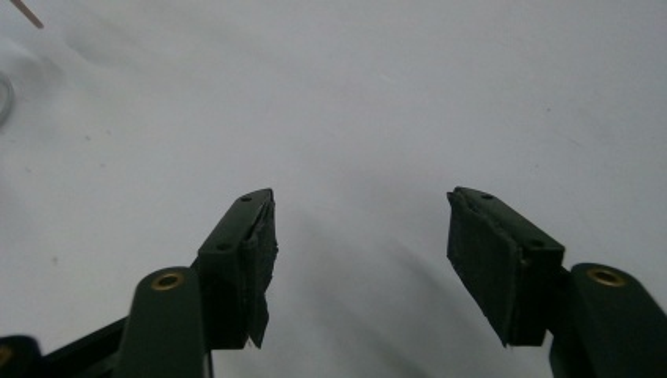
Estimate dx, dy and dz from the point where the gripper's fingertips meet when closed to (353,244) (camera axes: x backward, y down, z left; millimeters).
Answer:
(-13, 14, 1)

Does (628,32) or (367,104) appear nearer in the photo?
(367,104)

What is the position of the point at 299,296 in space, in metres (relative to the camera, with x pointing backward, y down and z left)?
(-0.116, 0.037, 0.011)

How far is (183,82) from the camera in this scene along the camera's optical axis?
179 mm

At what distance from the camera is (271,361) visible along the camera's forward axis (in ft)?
0.35

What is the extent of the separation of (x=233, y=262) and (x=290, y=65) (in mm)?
142

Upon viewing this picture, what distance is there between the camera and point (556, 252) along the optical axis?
6.4 centimetres

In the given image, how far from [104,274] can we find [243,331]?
0.09m

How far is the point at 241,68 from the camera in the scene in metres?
0.18

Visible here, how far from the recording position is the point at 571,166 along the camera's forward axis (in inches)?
5.53

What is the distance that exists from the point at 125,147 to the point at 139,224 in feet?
0.15

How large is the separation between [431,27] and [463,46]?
2.3 centimetres

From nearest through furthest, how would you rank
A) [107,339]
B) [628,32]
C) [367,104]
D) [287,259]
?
[107,339]
[287,259]
[367,104]
[628,32]

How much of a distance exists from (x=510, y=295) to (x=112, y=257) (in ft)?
0.43

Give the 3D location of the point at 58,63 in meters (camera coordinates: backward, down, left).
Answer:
(-0.194, -0.071, 0.156)

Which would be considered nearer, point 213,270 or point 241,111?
point 213,270

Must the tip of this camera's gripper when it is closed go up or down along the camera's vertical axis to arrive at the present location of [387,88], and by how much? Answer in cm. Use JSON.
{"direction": "up", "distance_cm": 5.6}

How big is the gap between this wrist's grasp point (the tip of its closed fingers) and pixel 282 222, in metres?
0.04

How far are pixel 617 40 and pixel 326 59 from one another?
0.512 ft

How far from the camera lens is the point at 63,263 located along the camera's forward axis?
0.13 m

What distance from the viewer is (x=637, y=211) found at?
0.13m

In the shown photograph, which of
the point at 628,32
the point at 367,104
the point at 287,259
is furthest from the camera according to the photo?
the point at 628,32

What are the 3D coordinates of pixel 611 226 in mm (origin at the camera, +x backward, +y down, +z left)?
(-126, 14, -103)

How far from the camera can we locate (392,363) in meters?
0.10

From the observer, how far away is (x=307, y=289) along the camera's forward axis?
0.12 m

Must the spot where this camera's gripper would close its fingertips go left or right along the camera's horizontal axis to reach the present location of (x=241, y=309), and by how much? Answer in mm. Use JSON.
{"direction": "left", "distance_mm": 27}

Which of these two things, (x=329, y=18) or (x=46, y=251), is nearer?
(x=46, y=251)
